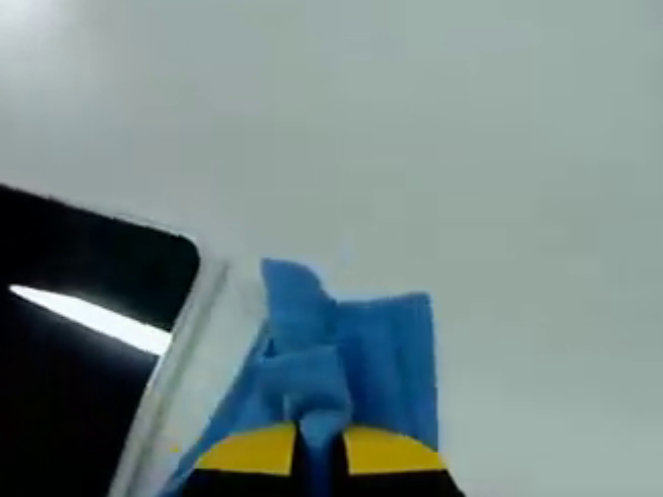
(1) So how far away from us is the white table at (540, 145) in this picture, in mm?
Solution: I'd say 185 millimeters.
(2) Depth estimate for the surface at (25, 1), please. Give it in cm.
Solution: Close to 37.9 centimeters.
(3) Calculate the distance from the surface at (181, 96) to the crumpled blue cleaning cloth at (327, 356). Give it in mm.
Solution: That's roughly 176 millimeters.
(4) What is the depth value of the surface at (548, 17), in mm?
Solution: Somewhere near 248 millimeters.
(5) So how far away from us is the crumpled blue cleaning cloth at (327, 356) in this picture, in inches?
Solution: Approximately 4.5 inches.
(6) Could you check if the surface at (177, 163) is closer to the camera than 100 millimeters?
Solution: No.
